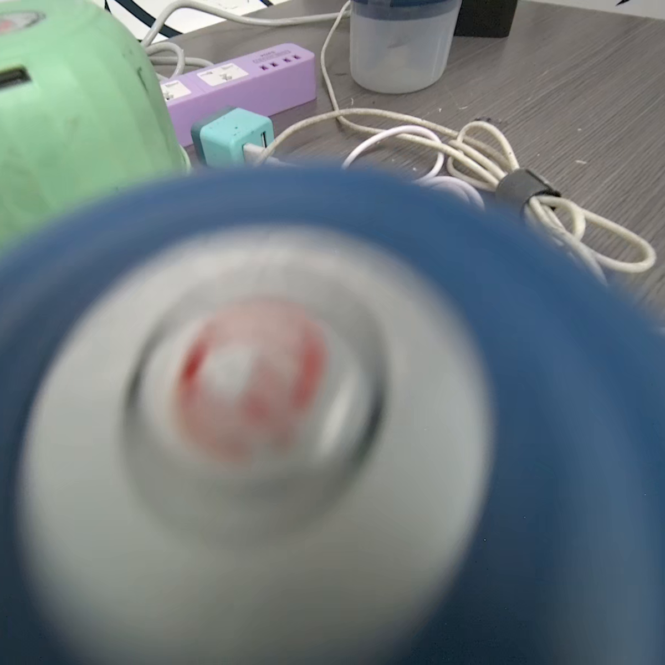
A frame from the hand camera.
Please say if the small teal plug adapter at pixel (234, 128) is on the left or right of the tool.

Left.

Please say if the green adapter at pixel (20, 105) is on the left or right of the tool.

Left.

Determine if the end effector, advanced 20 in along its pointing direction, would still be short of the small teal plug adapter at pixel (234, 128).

No.

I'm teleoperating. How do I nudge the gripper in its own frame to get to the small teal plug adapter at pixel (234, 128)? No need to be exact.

3 cm left, 8 cm up, 20 cm forward.

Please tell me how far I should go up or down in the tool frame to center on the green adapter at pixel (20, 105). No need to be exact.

9 cm up.

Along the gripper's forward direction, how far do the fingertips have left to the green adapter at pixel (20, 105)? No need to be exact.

5 cm.

